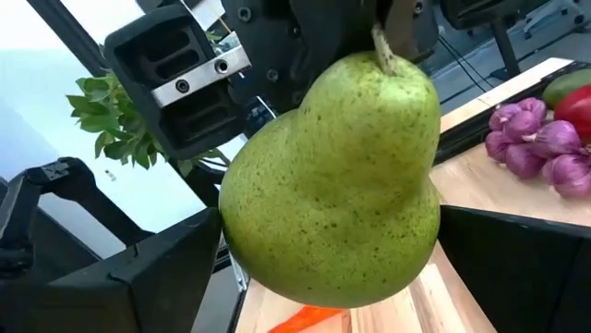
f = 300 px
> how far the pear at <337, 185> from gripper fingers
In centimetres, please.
3.1 centimetres.
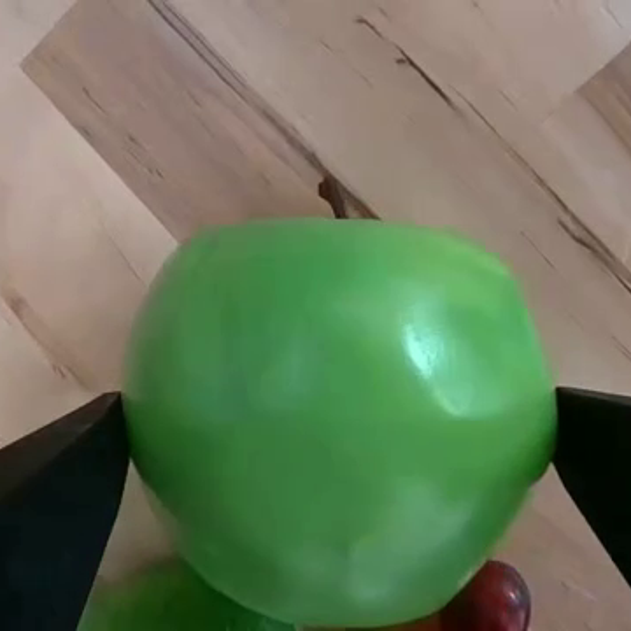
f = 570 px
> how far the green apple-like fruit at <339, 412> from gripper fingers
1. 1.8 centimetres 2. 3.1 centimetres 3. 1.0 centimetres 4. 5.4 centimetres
2
